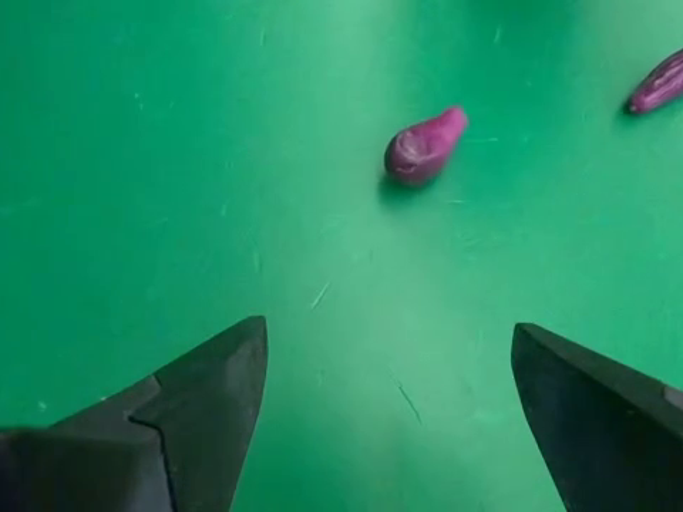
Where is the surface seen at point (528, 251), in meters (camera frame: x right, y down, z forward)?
(0.087, -0.002, 0.213)

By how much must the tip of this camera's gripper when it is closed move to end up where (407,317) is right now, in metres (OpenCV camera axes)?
(0.016, 0.008, 0.090)

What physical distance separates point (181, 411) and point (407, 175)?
0.165 m

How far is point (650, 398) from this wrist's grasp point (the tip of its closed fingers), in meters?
0.053

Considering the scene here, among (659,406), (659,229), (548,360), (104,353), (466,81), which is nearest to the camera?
(659,406)

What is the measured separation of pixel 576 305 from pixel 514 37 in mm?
162

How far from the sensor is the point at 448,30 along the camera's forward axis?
265 millimetres

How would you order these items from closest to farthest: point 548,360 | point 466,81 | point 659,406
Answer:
point 659,406 < point 548,360 < point 466,81

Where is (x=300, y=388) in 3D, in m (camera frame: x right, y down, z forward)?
(-0.016, 0.054, 0.186)

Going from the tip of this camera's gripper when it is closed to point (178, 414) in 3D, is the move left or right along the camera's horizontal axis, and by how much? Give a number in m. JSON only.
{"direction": "left", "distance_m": 0.035}

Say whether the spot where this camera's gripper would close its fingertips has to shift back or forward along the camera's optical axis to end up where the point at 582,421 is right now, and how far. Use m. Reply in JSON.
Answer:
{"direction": "back", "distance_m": 0.030}

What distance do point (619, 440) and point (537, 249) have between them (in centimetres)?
15.4

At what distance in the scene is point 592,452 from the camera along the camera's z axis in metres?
0.076

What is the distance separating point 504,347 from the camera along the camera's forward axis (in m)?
0.195

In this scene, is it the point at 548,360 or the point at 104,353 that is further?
the point at 104,353

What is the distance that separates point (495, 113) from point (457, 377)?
0.142 m

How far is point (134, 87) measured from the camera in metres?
0.242

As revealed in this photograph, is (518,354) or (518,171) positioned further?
(518,171)

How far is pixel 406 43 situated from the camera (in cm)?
26.0

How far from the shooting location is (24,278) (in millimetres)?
201

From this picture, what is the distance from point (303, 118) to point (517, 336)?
0.171m

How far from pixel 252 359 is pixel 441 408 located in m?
0.116

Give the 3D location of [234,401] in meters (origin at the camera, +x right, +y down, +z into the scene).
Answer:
(-0.019, 0.026, 0.083)

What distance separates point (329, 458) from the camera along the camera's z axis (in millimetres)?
176

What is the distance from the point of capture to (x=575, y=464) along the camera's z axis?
81 mm

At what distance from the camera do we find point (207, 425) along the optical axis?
0.235ft
